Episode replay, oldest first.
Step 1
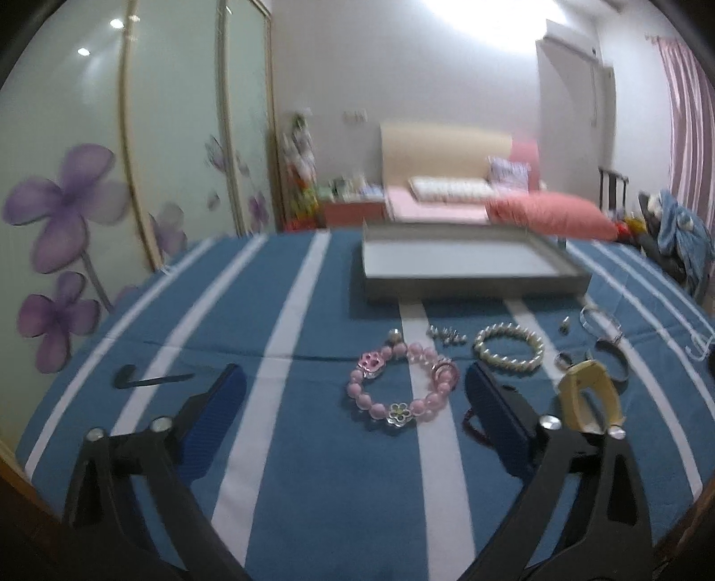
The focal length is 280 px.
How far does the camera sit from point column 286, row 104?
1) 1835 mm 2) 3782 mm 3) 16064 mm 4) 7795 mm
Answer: 1
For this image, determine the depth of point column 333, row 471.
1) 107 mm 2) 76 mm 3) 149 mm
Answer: 3
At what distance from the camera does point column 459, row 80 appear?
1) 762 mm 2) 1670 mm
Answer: 2
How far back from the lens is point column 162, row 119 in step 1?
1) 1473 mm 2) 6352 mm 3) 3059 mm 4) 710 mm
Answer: 4
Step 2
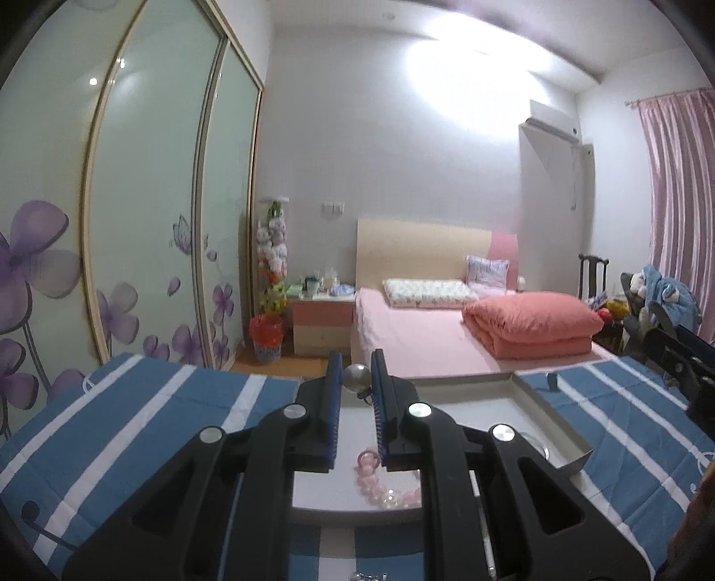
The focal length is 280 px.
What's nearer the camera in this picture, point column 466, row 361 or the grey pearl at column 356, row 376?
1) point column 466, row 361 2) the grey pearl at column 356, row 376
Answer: 2
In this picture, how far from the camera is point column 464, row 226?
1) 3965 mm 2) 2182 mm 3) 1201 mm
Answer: 2
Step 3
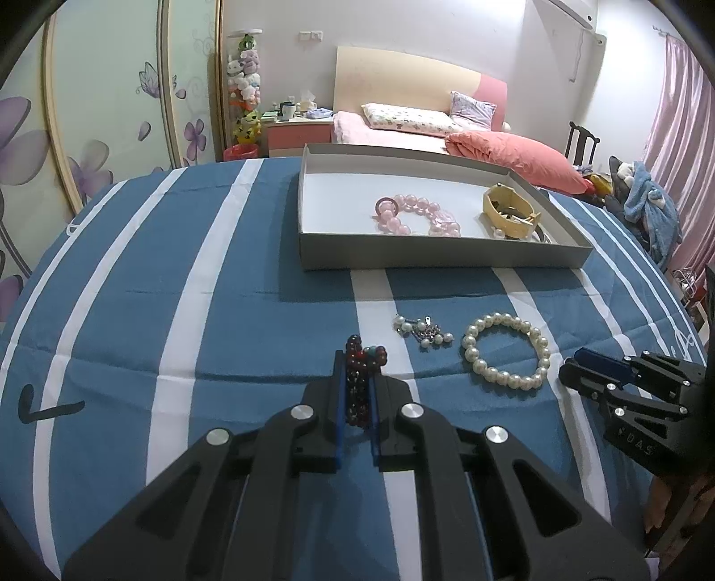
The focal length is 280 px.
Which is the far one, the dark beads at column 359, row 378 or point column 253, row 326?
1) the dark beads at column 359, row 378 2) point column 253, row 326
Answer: 2
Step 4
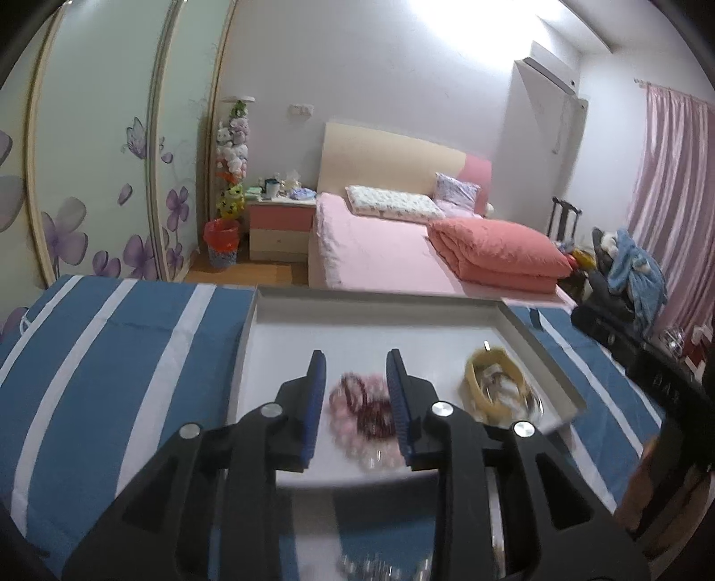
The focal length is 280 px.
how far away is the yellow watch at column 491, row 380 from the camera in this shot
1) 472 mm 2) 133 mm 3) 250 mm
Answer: 3
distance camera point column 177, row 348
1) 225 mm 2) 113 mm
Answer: 1
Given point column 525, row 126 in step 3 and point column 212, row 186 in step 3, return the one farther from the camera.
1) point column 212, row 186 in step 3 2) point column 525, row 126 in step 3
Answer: 2
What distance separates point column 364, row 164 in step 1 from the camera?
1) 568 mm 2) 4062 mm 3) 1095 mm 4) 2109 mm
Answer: 4
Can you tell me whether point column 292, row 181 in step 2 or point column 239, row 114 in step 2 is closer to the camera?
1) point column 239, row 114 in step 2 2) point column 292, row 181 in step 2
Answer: 1
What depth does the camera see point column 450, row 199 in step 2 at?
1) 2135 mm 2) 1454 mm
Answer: 1
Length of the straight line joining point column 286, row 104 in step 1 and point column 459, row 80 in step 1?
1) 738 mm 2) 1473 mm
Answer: 2
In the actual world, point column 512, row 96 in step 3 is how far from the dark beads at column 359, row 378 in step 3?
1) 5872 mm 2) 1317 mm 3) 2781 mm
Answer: 3
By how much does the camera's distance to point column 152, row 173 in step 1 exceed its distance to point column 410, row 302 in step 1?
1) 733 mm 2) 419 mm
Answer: 2
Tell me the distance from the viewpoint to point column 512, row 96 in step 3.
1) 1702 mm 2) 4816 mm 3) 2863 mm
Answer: 1
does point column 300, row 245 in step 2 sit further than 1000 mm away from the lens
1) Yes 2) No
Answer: 1
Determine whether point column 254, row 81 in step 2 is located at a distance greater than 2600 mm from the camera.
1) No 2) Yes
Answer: 1
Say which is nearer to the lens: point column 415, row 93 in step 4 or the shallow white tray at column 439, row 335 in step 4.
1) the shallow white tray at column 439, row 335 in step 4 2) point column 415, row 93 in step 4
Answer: 1
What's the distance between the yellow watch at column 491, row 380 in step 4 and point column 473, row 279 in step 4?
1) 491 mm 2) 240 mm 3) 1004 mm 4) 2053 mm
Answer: 3
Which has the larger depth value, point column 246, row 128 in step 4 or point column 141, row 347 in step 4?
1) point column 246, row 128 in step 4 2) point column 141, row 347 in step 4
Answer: 1
